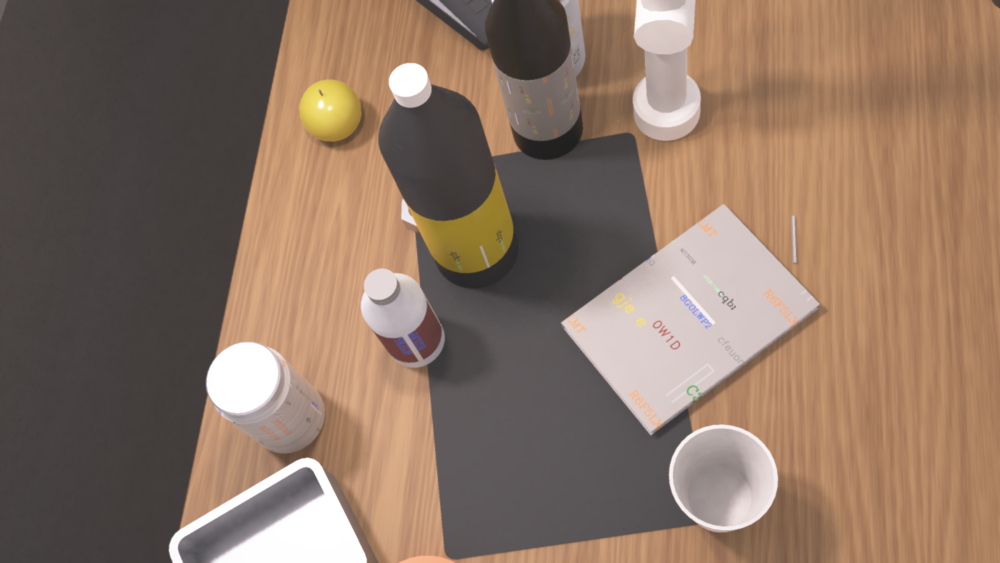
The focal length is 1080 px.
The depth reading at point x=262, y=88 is one hundred sixty-four centimetres.
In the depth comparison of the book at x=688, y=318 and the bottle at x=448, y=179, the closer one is the bottle.
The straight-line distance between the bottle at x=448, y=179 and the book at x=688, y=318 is twenty-nine centimetres.
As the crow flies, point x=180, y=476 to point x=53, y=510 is twenty-nine centimetres.
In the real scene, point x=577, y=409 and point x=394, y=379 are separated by nineteen centimetres, point to point.
